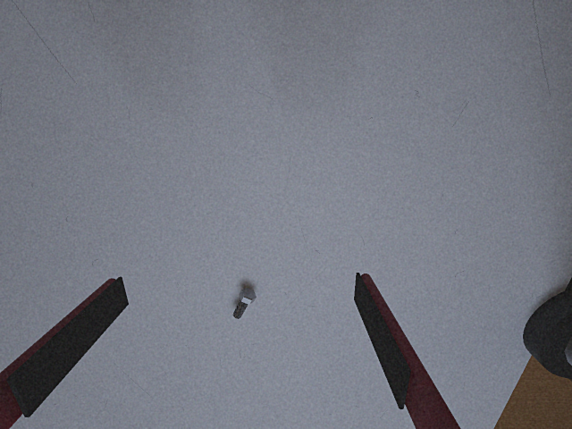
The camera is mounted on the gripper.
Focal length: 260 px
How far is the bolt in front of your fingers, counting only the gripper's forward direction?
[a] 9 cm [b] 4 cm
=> [a]
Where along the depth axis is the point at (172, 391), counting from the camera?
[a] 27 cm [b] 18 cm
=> [a]
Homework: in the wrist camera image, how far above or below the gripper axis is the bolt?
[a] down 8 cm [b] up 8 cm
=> [a]
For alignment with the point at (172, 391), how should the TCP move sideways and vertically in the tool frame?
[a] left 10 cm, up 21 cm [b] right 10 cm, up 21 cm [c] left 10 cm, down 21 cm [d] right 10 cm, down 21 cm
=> [c]
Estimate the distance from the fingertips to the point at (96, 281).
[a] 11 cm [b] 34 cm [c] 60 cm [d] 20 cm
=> [d]
